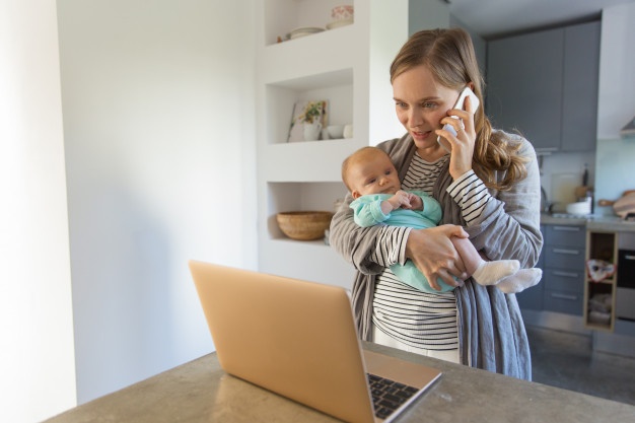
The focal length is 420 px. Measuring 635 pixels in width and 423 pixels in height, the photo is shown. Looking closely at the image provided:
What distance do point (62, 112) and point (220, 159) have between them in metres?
0.83

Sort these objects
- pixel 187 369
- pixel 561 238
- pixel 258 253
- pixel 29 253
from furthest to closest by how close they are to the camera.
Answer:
pixel 561 238
pixel 258 253
pixel 29 253
pixel 187 369

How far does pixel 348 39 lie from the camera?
2.13m

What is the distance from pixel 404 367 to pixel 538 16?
12.2 feet

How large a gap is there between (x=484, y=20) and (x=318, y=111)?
203cm

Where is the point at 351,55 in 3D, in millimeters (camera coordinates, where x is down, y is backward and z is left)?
(-785, -2133, -171)

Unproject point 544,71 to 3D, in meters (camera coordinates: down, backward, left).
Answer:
(-1.20, -3.65, -1.95)

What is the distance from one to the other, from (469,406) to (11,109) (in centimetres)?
183

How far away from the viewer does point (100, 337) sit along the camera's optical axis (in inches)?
68.7

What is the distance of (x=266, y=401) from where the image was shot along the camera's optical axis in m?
0.69

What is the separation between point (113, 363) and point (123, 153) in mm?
890

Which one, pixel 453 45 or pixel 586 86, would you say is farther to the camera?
pixel 586 86

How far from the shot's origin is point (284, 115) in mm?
2631

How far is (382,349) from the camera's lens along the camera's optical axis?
92 centimetres

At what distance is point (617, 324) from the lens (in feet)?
9.74

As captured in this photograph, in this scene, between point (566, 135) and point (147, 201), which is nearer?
point (147, 201)

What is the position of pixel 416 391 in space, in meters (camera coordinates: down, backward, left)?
(0.29, -0.69, -0.16)

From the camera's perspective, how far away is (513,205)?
39.8 inches

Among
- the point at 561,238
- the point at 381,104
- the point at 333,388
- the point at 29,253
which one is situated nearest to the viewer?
the point at 333,388

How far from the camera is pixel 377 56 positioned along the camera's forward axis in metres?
2.13

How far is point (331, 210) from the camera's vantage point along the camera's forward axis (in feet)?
8.61

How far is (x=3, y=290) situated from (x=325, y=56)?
178 cm

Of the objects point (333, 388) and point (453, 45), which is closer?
point (333, 388)
